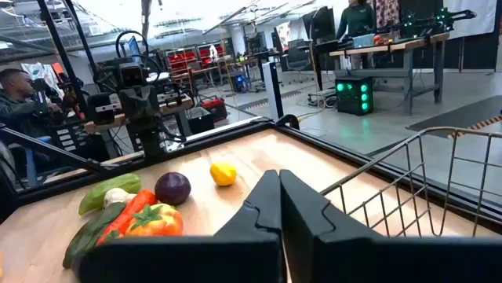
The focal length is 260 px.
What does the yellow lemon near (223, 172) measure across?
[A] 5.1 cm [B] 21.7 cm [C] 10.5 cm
[A] 5.1 cm
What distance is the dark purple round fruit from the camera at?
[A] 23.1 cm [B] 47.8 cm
[B] 47.8 cm
